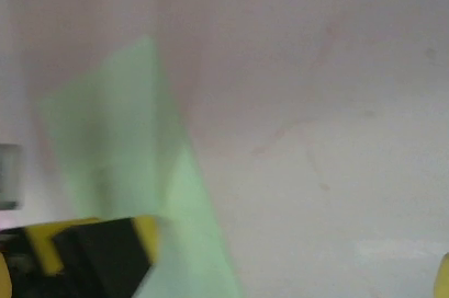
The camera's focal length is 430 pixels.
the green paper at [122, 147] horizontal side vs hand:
left
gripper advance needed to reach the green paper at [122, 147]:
8.3 inches
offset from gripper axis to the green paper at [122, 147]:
left 2.9 inches, down 3.6 inches
